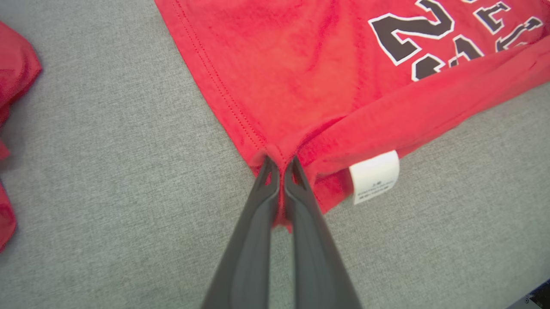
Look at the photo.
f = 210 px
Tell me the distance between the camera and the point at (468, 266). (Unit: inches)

Around 5.6 inches.

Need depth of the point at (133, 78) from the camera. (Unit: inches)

It's 6.2 inches away.

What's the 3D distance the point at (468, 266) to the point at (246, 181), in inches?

About 6.7 inches apart.

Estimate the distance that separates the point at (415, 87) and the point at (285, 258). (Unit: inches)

About 5.5 inches, straight-line.

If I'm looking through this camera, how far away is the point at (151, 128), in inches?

The depth is 5.8 inches.

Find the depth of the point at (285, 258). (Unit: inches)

5.2 inches from the camera.

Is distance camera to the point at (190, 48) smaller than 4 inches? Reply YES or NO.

NO

